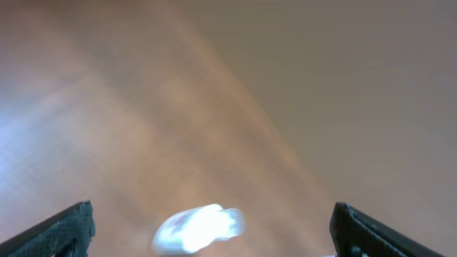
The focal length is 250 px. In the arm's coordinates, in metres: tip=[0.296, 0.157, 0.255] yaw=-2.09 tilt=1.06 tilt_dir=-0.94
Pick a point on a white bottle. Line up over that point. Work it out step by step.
White bottle: pixel (207, 224)
Going straight down, the gripper lands at: (78, 236)
Error right in the image ≈ 0.119 m
Error up in the image ≈ 0.015 m
Image right, in the arm's axes = (cos(yaw), sin(yaw)) = (cos(-2.09), sin(-2.09)) = (-0.496, -0.868)
Image up, in the arm's axes = (-sin(yaw), cos(yaw)) = (0.868, -0.496)
Move = error right × image right + error up × image up = 0.119 × (-0.496, -0.868) + 0.015 × (0.868, -0.496) = (-0.046, -0.111) m
Target = tip + move = (0.296, 0.157) + (-0.046, -0.111) = (0.250, 0.046) m
Distance to move = √((-0.046)² + (-0.111)²) = 0.120 m
Already lined up (within 0.02 m)? 0.120 ≥ 0.02, so no
